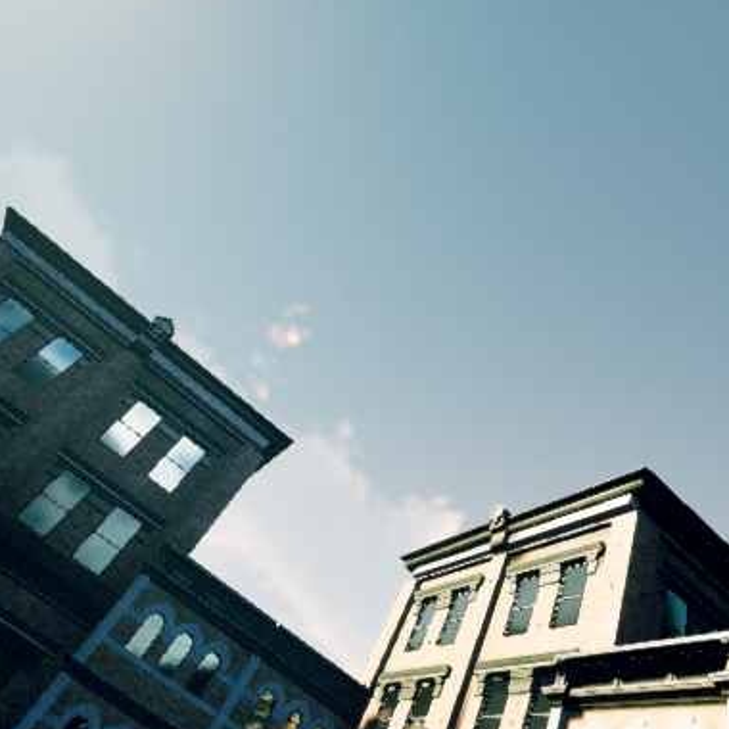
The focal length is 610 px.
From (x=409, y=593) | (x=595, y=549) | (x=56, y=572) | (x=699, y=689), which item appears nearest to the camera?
(x=699, y=689)

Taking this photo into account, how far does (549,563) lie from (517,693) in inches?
142

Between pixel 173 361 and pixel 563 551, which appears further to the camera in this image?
pixel 173 361

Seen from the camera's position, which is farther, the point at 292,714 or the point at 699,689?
the point at 292,714

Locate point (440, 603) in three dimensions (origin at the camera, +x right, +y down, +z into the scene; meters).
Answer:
(2.69, 8.03, 20.70)

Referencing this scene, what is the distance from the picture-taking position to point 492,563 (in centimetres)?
1952

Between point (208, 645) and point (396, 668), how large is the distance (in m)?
6.07

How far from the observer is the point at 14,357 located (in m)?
19.9

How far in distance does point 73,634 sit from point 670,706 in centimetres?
1499

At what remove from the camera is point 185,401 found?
72.2 ft

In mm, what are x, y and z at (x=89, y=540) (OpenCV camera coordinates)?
(-7712, 5030, 18980)

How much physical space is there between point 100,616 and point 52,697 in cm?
223

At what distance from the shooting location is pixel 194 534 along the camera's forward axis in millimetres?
20057

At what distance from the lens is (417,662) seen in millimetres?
19468

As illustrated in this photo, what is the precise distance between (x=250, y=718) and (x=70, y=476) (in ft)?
28.7

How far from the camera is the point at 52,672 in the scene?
17191mm

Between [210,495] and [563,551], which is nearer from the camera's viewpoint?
[563,551]

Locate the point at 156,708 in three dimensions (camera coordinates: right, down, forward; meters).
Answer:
(-5.30, 9.06, 17.28)

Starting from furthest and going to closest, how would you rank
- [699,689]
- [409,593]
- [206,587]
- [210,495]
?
1. [409,593]
2. [210,495]
3. [206,587]
4. [699,689]

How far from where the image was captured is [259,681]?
18.7 m

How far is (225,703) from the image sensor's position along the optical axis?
17922mm

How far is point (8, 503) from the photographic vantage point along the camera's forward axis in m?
18.3

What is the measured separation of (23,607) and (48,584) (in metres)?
0.73
